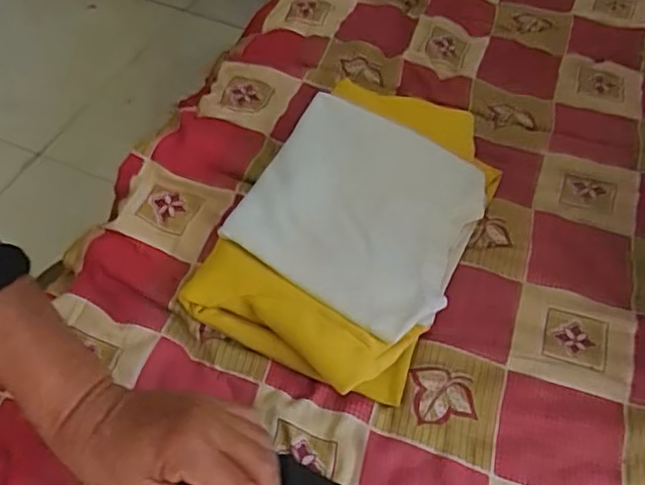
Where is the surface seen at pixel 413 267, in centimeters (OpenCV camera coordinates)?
(8.3, 2.3, 58.7)

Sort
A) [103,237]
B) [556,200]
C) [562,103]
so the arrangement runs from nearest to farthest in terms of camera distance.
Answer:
[103,237] → [556,200] → [562,103]

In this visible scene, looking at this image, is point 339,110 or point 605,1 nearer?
point 339,110

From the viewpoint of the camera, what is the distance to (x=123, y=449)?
358 millimetres

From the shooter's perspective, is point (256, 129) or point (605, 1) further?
point (605, 1)

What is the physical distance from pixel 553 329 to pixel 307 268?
236 mm

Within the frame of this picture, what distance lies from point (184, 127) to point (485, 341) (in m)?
0.392

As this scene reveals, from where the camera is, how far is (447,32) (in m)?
0.835

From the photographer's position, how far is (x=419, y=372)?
56.1 centimetres

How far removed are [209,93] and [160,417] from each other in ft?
1.586

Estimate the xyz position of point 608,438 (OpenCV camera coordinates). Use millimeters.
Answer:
(240, 164, 534)

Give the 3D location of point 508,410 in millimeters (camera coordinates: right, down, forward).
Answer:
(158, 143, 543)

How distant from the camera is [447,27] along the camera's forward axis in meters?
0.835

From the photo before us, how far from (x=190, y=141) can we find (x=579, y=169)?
43.7 centimetres

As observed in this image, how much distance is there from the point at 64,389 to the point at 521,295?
428 mm

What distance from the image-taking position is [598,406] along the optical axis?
553mm

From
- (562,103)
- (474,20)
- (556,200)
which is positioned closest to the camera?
(556,200)

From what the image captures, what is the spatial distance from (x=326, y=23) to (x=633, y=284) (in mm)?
492

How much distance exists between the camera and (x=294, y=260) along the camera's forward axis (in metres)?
0.587

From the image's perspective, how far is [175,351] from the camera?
56.2cm

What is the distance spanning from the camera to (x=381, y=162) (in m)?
0.652

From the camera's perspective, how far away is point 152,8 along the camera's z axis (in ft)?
5.682

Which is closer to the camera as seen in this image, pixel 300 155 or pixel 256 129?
pixel 300 155
